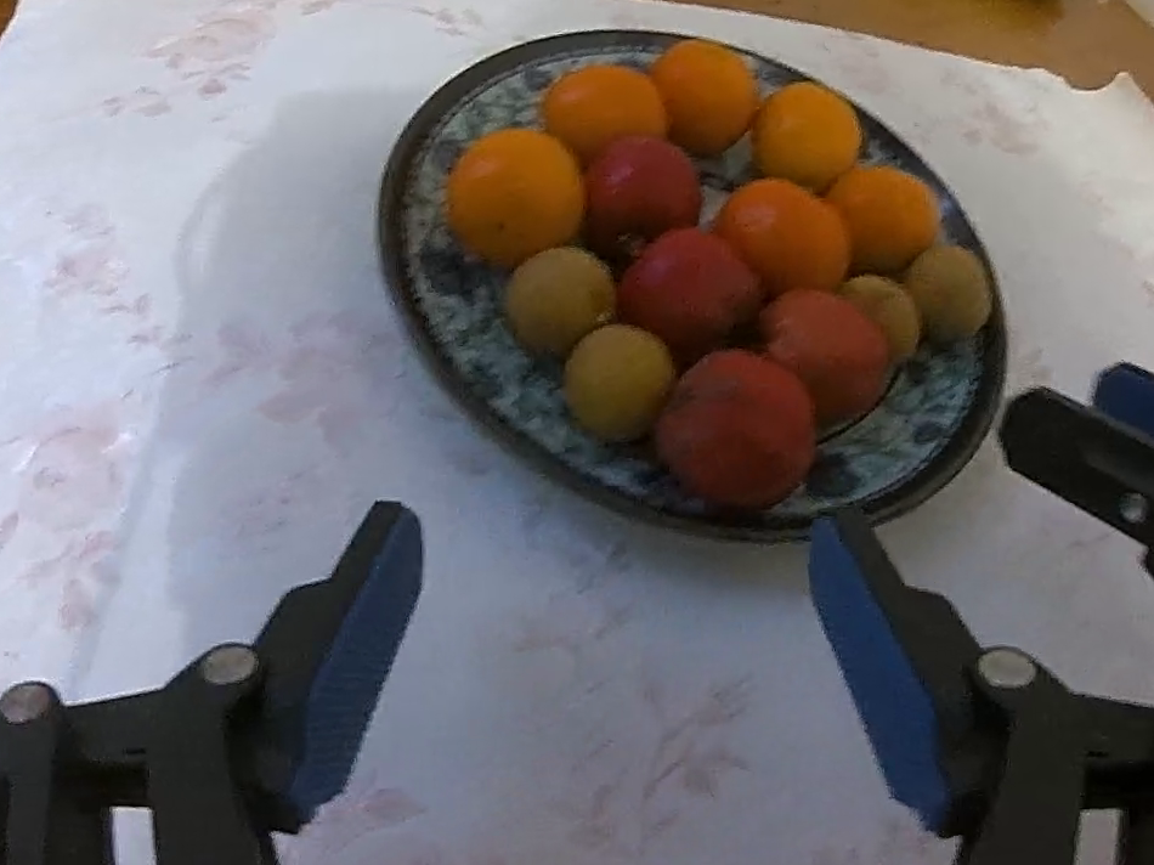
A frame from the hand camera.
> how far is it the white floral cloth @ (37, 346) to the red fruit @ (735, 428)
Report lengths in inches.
6.8
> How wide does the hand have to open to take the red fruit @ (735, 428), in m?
0.030
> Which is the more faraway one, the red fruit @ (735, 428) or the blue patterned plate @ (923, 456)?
blue patterned plate
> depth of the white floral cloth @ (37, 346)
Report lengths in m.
0.150
